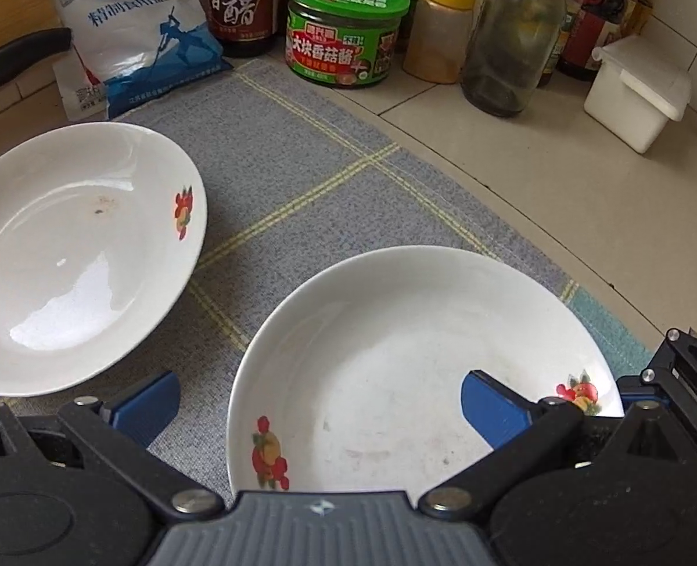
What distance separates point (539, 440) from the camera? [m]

Roughly 0.078 metres.

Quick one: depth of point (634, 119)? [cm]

Roughly 36.2 centimetres.

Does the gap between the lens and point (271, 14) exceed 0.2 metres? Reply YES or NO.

YES.

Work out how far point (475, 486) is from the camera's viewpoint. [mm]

Roughly 63 millimetres.

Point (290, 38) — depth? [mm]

Roughly 329 millimetres.

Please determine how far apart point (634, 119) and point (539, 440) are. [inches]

Roughly 17.3 inches.

